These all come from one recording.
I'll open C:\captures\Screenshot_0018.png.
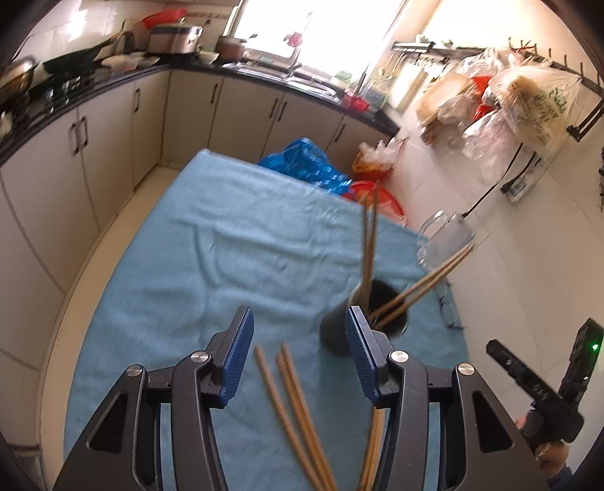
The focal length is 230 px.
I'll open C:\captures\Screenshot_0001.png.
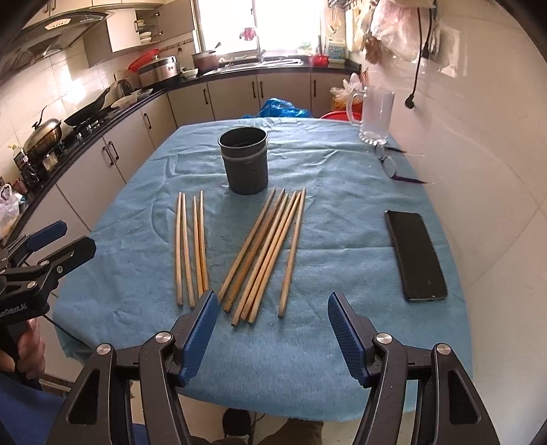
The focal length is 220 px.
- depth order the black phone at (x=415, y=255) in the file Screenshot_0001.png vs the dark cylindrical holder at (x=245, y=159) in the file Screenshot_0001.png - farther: the dark cylindrical holder
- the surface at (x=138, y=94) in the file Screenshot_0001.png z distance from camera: 1192 millimeters
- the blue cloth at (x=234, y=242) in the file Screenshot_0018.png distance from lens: 355 millimeters
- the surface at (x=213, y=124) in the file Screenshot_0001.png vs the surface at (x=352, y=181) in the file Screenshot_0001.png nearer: the surface at (x=352, y=181) in the file Screenshot_0001.png
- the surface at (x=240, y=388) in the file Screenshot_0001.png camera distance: 176 millimeters
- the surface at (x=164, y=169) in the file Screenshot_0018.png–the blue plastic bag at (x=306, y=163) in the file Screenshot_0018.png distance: 1175 millimeters
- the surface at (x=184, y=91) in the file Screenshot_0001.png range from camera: 1347 millimeters
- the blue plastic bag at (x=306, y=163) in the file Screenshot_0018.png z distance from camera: 829 millimeters
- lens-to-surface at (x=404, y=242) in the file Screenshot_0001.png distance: 286 millimeters
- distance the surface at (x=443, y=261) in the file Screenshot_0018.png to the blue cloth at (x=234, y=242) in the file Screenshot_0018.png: 497 millimeters
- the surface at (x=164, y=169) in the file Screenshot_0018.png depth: 1389 millimeters
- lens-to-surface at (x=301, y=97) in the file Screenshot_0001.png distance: 1345 millimeters
